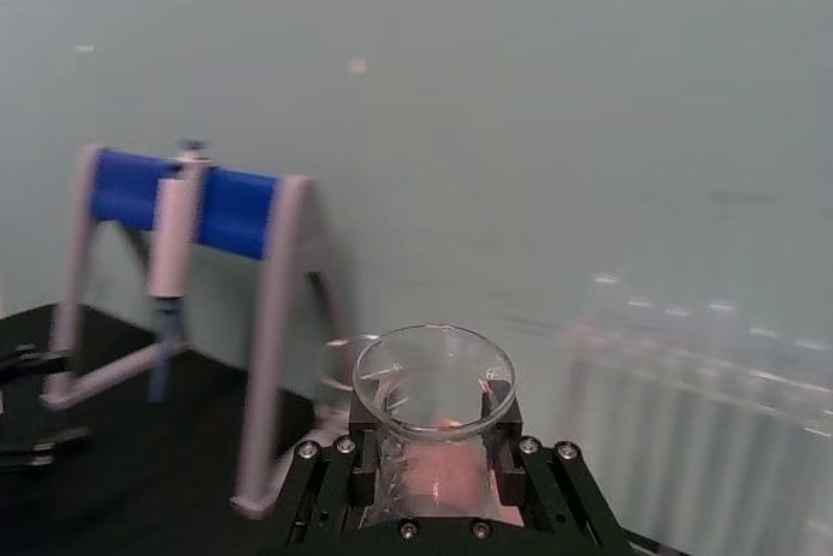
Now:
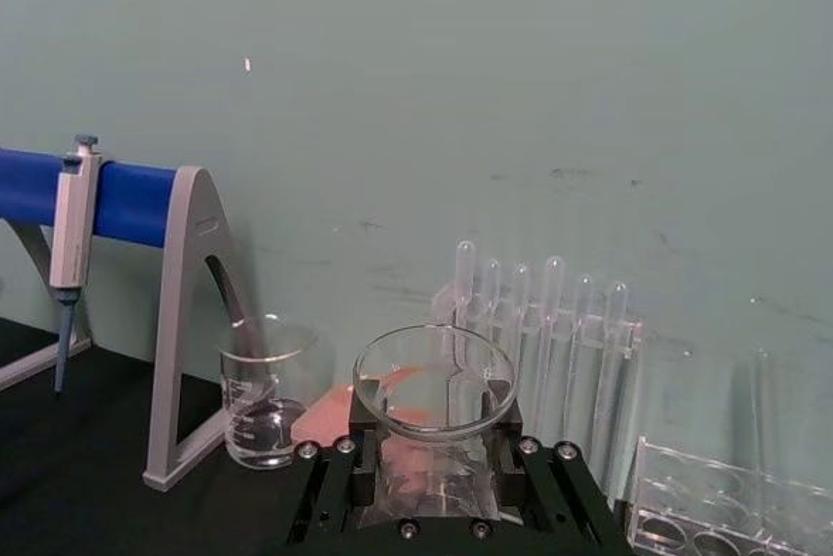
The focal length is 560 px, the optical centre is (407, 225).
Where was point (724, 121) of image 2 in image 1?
out of view
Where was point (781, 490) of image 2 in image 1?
out of view
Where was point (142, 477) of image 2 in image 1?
[230, 501]
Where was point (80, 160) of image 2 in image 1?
[183, 166]
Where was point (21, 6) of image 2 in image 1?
[139, 8]
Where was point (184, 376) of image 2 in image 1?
[278, 391]
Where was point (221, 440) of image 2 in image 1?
hidden
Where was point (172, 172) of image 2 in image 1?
[274, 181]
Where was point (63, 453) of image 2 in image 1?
[156, 467]
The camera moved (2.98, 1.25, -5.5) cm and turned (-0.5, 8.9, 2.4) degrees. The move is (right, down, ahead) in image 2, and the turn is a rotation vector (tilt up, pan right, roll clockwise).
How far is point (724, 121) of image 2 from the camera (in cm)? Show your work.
Same point in image 1: out of view, so can't triangulate
Depth by eye ≈ 38.5 cm
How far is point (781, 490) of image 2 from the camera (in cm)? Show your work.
Same point in image 1: out of view, so can't triangulate
Depth by eye ≈ 42.2 cm
